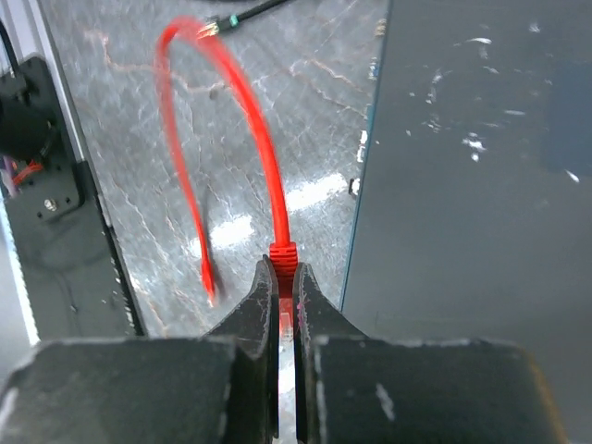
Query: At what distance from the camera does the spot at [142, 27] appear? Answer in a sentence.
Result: The estimated depth of the spot at [142, 27] from the camera is 40.1 centimetres.
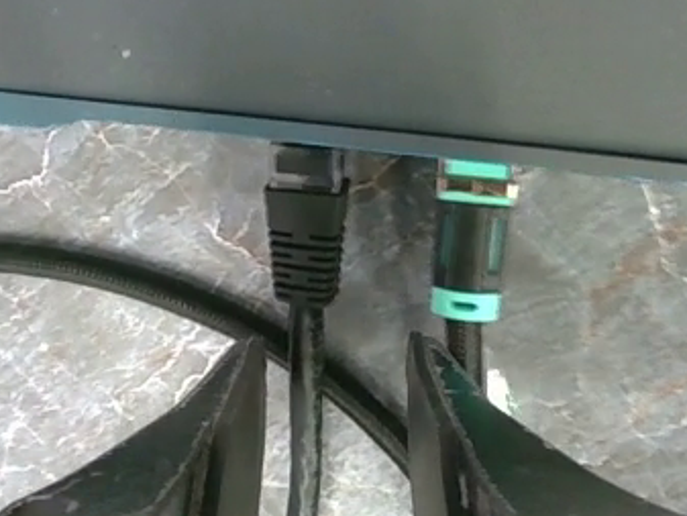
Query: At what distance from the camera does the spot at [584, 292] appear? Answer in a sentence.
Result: The estimated depth of the spot at [584, 292] from the camera is 14.7 centimetres.
